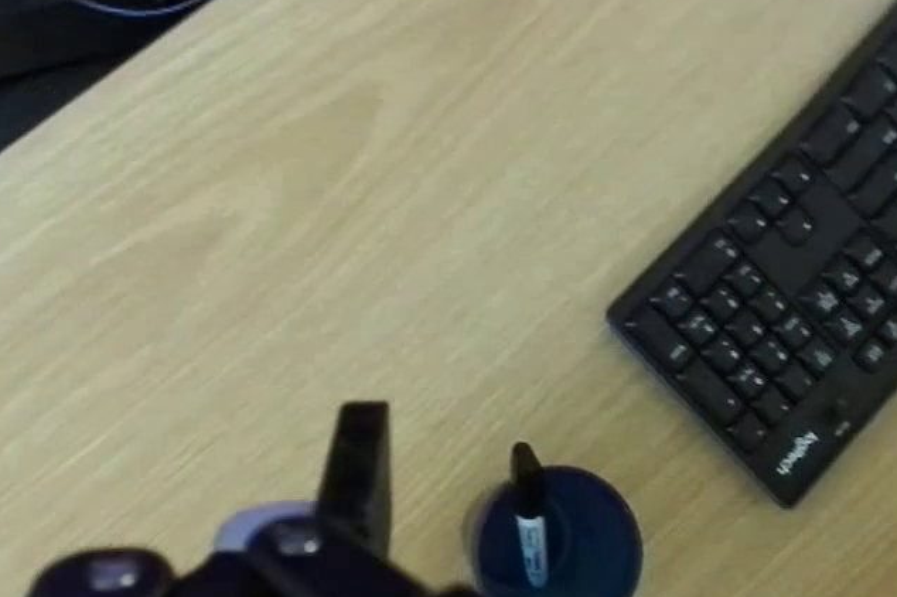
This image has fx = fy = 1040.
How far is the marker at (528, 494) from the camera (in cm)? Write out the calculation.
Physical size ≈ 6.7 cm
Opposite edges: (526, 444), (534, 588)
Size in pixels = √((534 − 526)² + (588 − 444)²) = 144 px
Depth = focal length × physical size ÷ size in pixels = 1040 × 6.7 ÷ 144 = 48.4 cm
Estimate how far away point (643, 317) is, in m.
0.538
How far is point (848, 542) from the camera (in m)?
0.570
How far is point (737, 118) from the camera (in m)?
0.584
